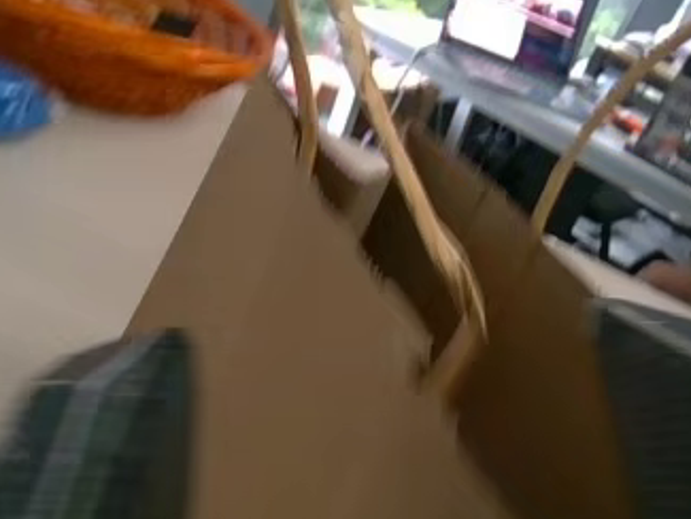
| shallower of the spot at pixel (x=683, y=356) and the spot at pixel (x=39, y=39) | spot at pixel (x=683, y=356) |
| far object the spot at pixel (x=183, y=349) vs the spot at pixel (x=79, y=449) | spot at pixel (x=183, y=349) |
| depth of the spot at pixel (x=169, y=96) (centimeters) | 57.7 |
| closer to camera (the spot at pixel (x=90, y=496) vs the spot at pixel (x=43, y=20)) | spot at pixel (x=90, y=496) |
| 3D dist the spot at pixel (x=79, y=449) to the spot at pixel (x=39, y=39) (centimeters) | 50.0 |
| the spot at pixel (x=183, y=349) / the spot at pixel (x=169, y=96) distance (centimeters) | 51.4 |
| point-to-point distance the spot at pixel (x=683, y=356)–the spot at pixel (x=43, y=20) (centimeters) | 48.6 |
